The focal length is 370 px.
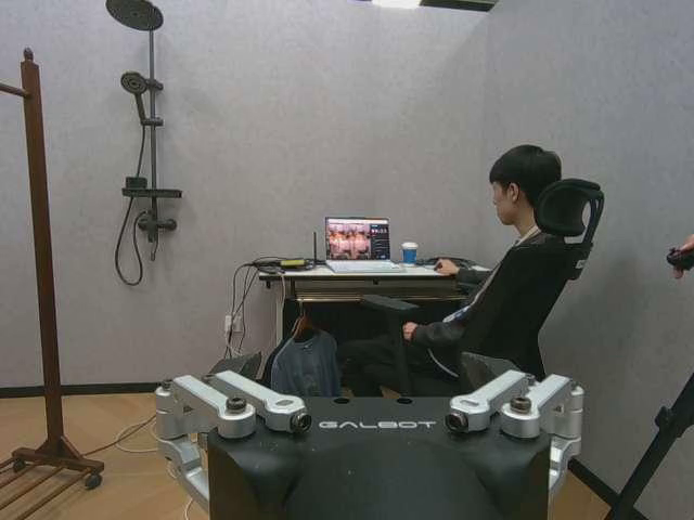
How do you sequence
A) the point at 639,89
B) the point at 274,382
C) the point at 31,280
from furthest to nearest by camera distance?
the point at 31,280, the point at 274,382, the point at 639,89

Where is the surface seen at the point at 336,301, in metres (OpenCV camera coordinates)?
(-0.035, 0.187, 1.638)

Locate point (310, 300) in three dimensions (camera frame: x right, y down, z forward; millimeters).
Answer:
(-145, 177, 1593)

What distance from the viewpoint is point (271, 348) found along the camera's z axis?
199.3 centimetres

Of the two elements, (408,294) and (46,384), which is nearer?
(46,384)

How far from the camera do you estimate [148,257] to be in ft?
6.082

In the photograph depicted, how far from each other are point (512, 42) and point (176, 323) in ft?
7.122

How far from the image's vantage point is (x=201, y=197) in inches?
73.63

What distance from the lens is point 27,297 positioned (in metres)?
1.782

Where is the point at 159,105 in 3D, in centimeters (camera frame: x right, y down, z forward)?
(-90.1, -74.9, 180.0)

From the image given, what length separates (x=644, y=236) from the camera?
112.2 centimetres

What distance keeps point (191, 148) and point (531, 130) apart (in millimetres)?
1604

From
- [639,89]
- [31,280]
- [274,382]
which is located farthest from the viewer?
[31,280]

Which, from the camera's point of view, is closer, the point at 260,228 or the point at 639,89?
the point at 639,89

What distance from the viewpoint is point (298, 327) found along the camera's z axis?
1.582 m

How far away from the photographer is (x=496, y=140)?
1938mm

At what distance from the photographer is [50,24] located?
1697 millimetres

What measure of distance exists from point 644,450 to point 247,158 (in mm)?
1947

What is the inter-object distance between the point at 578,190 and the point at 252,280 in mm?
1489

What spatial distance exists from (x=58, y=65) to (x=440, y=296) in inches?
82.72

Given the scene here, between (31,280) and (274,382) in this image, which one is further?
(31,280)

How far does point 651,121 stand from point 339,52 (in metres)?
1.399

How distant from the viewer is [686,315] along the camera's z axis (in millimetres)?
1012
